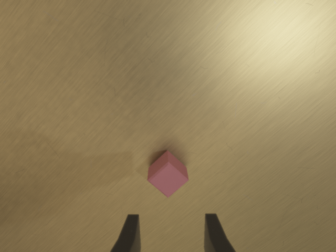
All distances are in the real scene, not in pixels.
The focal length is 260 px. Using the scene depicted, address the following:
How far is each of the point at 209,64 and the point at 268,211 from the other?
0.15 meters

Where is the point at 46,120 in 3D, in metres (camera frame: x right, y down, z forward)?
(-0.096, -0.005, 0.208)

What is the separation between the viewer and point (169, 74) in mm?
198

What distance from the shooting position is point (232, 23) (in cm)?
18.7

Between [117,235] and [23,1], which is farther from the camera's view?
[117,235]

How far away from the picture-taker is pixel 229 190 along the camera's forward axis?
23.4 cm

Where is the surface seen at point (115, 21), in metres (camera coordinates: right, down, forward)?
(-0.036, -0.073, 0.184)

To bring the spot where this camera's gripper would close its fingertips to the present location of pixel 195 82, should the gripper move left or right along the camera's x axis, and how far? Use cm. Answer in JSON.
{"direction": "right", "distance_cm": 1.9}

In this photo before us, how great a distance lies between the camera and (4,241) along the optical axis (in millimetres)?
248

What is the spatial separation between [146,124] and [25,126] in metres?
0.10

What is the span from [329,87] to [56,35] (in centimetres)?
20.8

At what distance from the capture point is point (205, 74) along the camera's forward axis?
19.9 centimetres

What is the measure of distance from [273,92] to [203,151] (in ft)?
0.24

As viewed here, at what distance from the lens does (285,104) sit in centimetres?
20.8

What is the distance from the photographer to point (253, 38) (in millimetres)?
190

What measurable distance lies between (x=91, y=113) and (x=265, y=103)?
0.451 ft

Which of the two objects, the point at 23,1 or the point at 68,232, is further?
the point at 68,232

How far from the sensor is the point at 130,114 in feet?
0.68

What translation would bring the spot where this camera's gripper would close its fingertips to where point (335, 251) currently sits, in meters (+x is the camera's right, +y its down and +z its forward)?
(0.163, 0.071, 0.128)

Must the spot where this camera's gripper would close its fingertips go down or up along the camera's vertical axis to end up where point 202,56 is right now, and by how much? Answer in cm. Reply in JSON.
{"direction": "up", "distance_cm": 10.4}

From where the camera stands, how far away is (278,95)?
20.5 cm

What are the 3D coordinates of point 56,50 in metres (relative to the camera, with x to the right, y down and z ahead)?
(-0.080, -0.054, 0.190)

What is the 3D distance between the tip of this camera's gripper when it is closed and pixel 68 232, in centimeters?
15.4

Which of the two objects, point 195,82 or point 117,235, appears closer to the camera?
point 195,82

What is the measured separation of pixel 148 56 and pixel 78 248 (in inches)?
7.53
